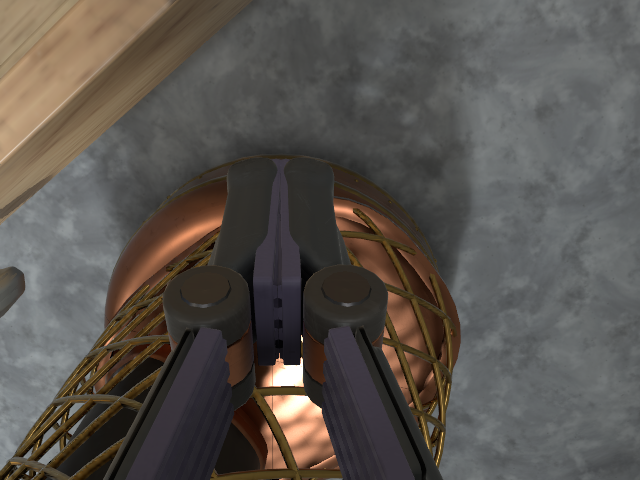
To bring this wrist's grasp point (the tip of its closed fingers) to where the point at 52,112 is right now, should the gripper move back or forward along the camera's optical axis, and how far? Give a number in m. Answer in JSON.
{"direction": "forward", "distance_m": 0.019}

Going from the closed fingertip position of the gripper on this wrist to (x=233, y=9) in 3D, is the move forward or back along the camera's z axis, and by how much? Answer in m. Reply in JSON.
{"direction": "forward", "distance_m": 0.089}

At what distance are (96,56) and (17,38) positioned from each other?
12.3 cm

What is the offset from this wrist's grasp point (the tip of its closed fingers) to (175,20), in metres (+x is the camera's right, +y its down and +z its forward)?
(-0.031, -0.059, 0.025)

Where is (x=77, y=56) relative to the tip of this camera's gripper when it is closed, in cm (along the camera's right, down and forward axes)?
(-5.3, -4.5, 1.3)

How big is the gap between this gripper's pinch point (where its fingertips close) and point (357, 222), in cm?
68.6

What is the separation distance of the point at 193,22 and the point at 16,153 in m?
0.067

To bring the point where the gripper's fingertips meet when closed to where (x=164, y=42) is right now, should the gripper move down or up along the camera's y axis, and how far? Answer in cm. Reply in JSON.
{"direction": "up", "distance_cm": 5.9}

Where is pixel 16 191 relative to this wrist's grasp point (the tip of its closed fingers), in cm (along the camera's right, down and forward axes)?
(-10.9, -1.7, 9.1)

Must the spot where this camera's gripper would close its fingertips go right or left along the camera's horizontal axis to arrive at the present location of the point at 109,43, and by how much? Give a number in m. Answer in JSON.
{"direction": "left", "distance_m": 0.044}

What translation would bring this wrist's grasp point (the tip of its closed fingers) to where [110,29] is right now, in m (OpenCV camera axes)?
(-0.043, -0.051, 0.010)

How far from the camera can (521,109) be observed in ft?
3.058

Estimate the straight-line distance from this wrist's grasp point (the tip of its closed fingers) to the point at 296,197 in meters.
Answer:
0.014

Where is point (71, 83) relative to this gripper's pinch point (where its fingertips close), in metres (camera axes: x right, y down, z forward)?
(-0.055, -0.039, 0.015)

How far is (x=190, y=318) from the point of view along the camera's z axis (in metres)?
0.096

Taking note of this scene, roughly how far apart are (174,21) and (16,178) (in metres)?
0.084

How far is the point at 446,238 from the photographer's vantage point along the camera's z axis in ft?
3.350

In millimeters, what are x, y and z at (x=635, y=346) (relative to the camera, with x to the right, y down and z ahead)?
(585, 197, 1081)

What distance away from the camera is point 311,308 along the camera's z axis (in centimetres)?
9.9

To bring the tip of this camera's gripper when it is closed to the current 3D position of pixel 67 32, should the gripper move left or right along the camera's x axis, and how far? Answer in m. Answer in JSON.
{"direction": "left", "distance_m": 0.054}
